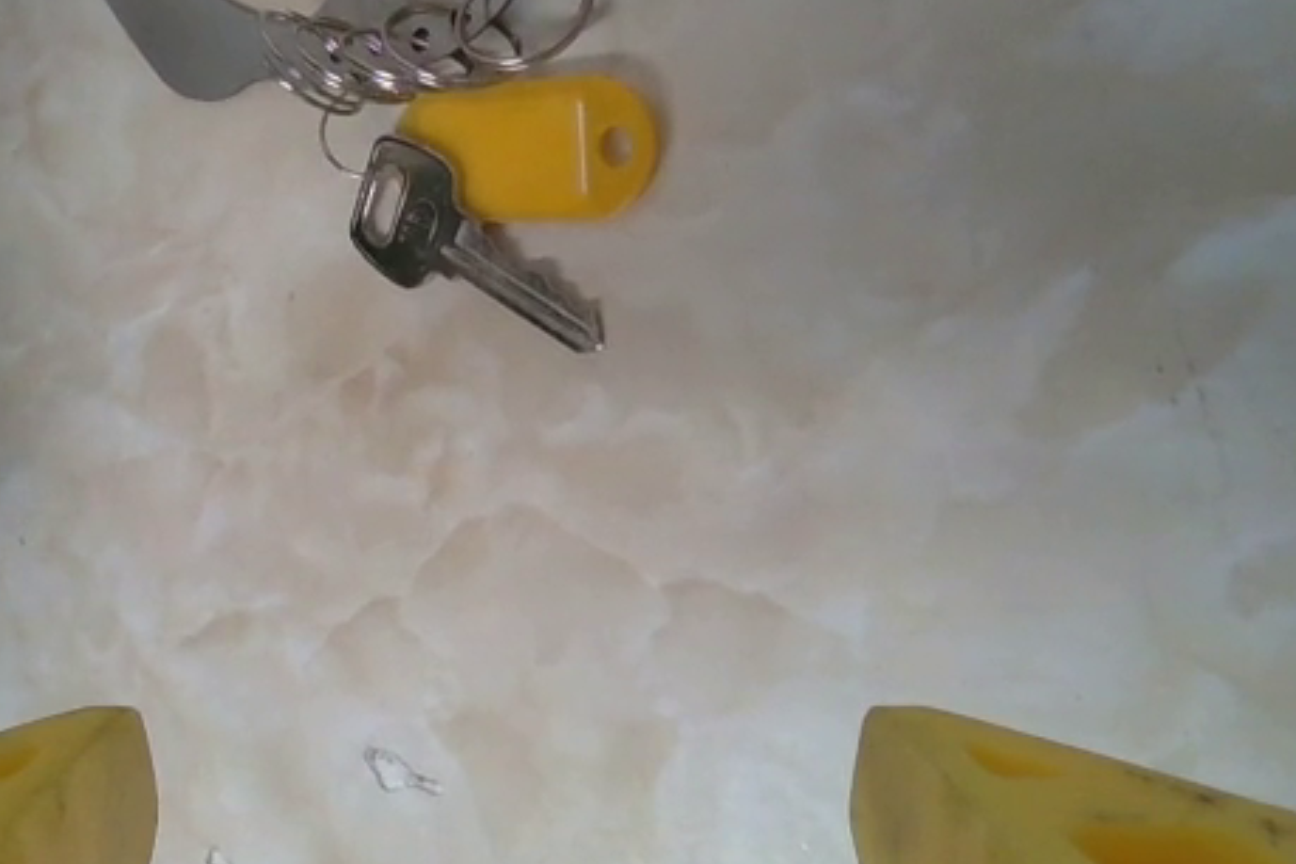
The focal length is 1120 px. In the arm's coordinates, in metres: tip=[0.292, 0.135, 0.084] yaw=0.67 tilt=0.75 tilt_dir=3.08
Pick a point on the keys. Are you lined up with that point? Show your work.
Keys: at (540, 156)
Going straight down, the gripper lands at: (807, 605)
Error right in the picture: about -0.040 m
Error up in the picture: about 0.066 m
Picture right, in the arm's axes = (cos(yaw), sin(yaw)) = (cos(0.67), sin(0.67)) = (0.784, 0.621)
Picture up, in the arm's axes = (-sin(yaw), cos(yaw)) = (-0.621, 0.784)
Move = error right * picture right + error up * picture up = -0.040 * (0.784, 0.621) + 0.066 * (-0.621, 0.784) = (-0.072, 0.027) m
New position = tip + move = (0.292, 0.135) + (-0.072, 0.027) = (0.220, 0.162) m
Distance to move = sqrt((-0.072)^2 + 0.027^2) = 0.077 m
Lined up (within 0.02 m)? 0.077 >= 0.02, so no
